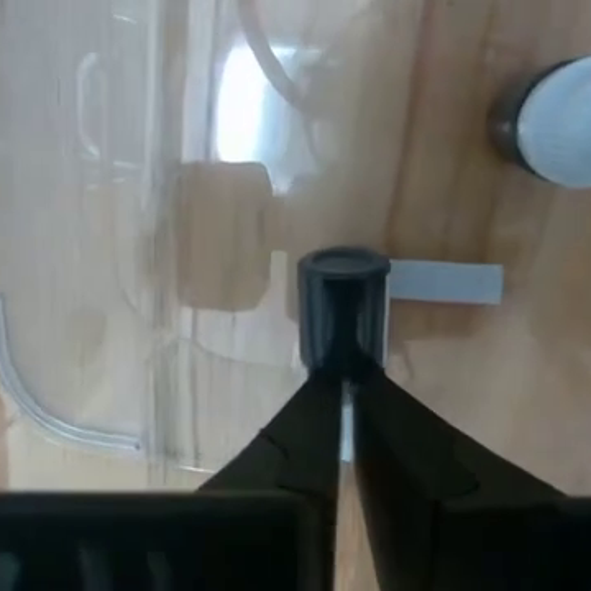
If the dark-capped bottle at pixel (342, 302) were moved to the other side of the white-capped bottle at pixel (590, 120), which way would it travel in the picture, left or right?
A) left B) right
B)
In the camera image, which way does the gripper travel when it goes straight from the dark-capped bottle at pixel (342, 302) over to the white-capped bottle at pixel (590, 120): left or right?
A) right B) left
A)
